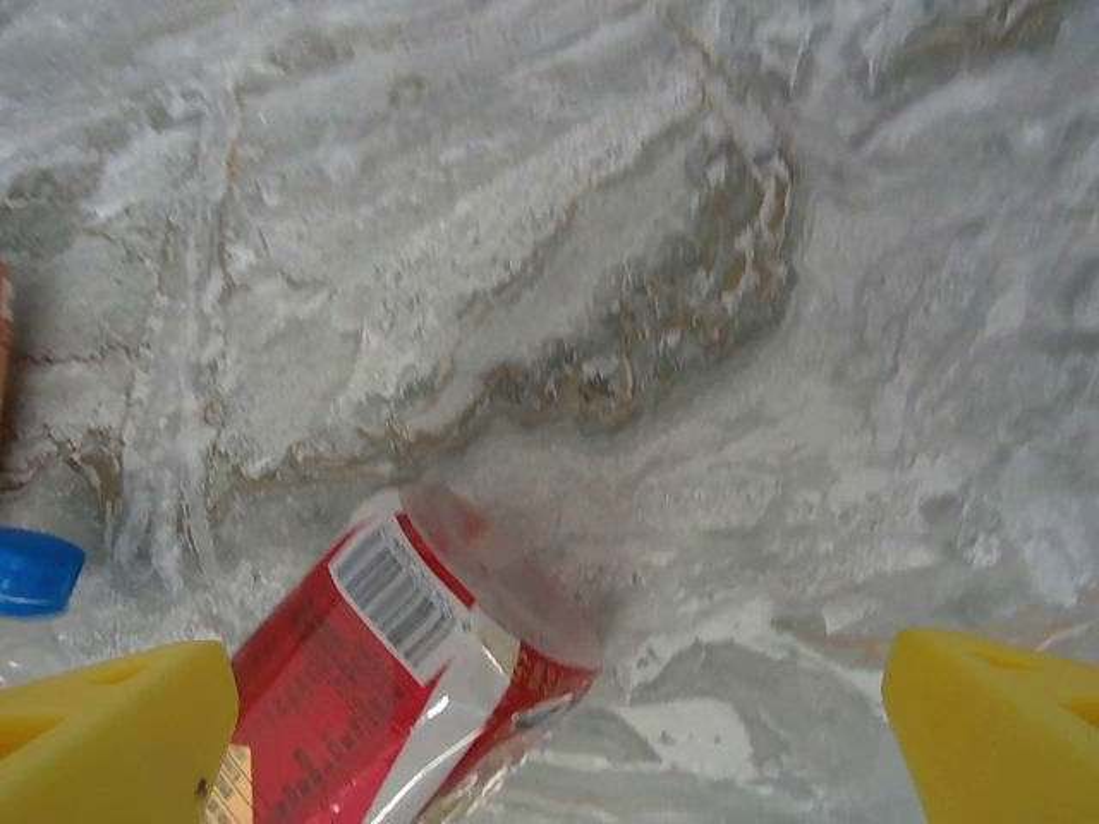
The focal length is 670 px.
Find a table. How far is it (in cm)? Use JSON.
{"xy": [601, 206], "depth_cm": 21.6}
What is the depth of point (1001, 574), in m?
0.166
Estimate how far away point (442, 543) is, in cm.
14.1
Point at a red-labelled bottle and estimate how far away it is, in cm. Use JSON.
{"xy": [412, 687], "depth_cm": 13.0}
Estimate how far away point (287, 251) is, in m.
0.244
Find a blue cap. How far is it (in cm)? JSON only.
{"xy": [35, 570], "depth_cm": 19.5}
